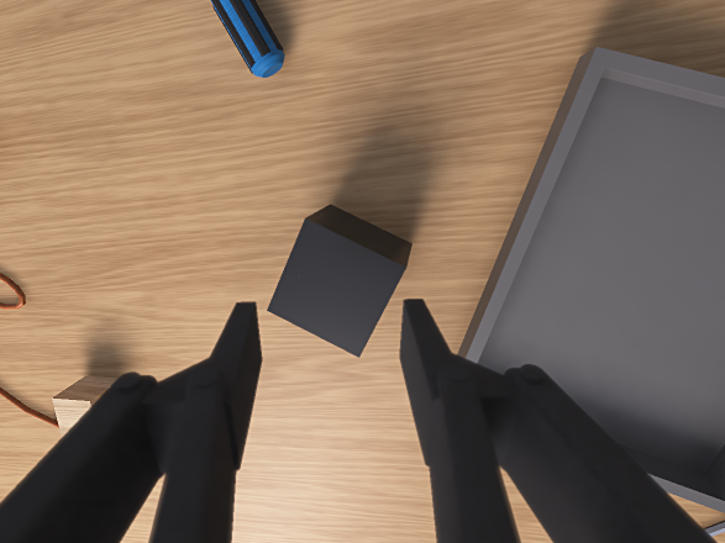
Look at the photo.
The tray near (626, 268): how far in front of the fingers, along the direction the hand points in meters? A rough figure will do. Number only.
0.09
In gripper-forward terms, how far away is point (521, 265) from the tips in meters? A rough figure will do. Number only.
0.10
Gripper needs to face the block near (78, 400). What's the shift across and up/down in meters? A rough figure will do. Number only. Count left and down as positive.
[0.16, 0.13]
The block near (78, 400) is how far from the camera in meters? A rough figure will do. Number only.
0.28
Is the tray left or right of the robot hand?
right
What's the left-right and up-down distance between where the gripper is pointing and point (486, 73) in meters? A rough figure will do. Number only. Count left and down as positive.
[-0.08, -0.06]
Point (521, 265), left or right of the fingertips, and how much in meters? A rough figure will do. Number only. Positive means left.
-0.10
